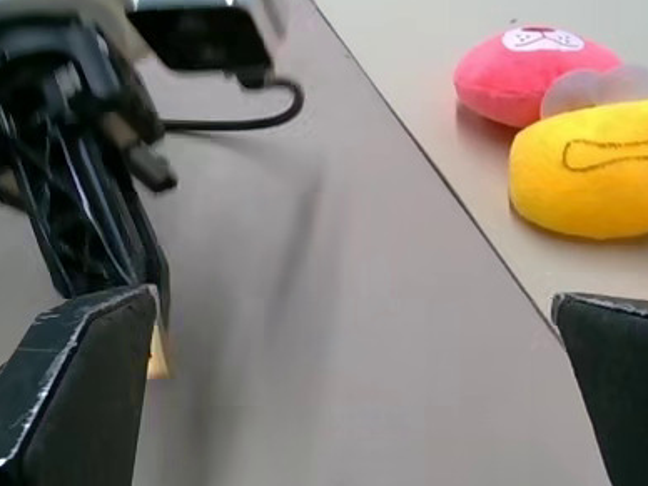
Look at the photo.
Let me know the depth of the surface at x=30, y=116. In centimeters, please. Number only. 20.5
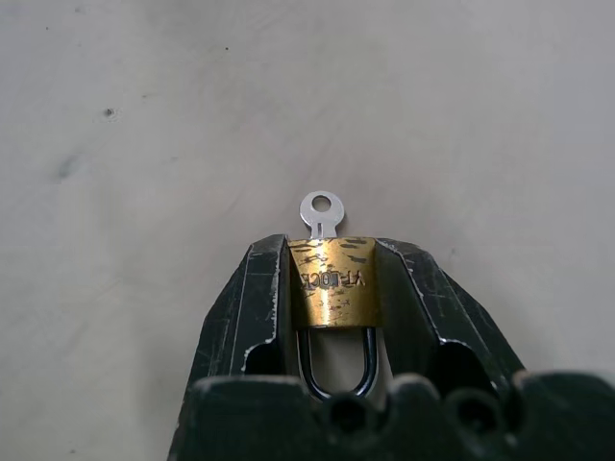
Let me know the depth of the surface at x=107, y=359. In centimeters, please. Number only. 9.0
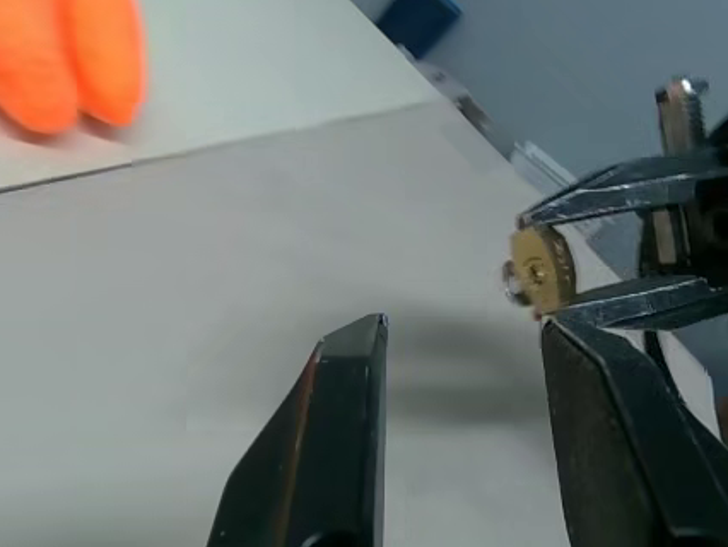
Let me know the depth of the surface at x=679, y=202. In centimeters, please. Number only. 19.2
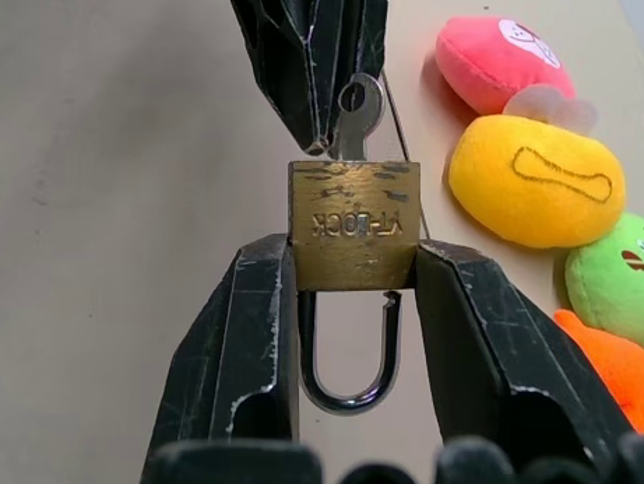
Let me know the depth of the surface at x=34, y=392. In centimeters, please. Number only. 16.5
